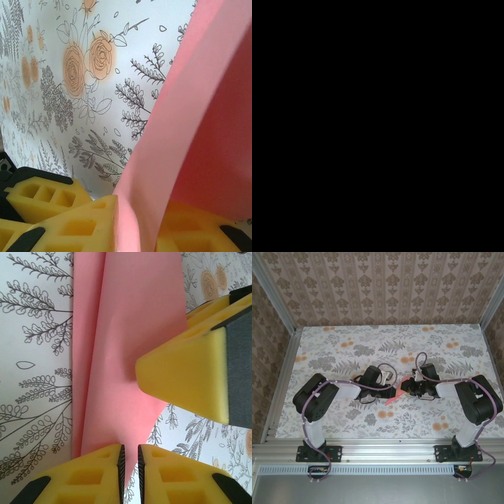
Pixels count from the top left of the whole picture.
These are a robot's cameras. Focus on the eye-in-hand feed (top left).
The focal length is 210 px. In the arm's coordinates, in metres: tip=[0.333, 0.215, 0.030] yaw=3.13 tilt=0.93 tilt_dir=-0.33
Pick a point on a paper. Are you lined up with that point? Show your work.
Paper: at (222, 131)
Spot straight below the gripper: (133, 203)
Error right in the image: about 0.034 m
Error up in the image: about 0.036 m
Image right, in the arm's axes = (cos(yaw), sin(yaw)) = (cos(3.13), sin(3.13)) = (-1.000, 0.012)
Image up, in the arm's axes = (-sin(yaw), cos(yaw)) = (-0.012, -1.000)
Move = error right * image right + error up * image up = 0.034 * (-1.000, 0.012) + 0.036 * (-0.012, -1.000) = (-0.034, -0.036) m
Goal = tip + move = (0.333, 0.215) + (-0.034, -0.036) = (0.299, 0.179) m
Length of the move = sqrt((-0.034)^2 + (-0.036)^2) = 0.050 m
Lined up (within 0.02 m)? 0.050 >= 0.02, so no
